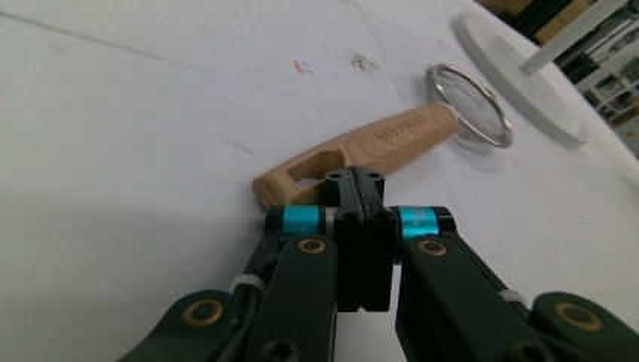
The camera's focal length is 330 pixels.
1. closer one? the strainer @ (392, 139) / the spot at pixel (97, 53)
the spot at pixel (97, 53)
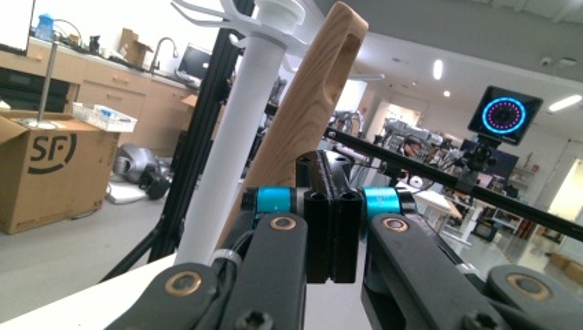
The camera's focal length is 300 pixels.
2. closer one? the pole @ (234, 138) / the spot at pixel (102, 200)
the pole @ (234, 138)
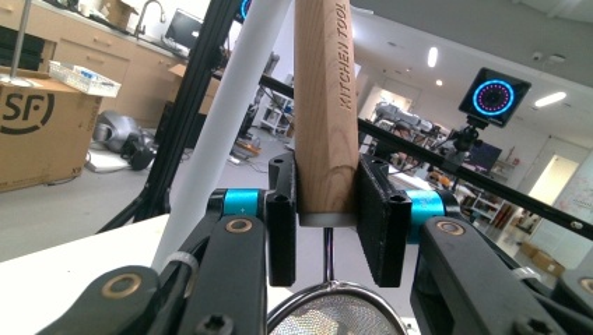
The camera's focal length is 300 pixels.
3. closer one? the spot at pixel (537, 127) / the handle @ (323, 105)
the handle @ (323, 105)
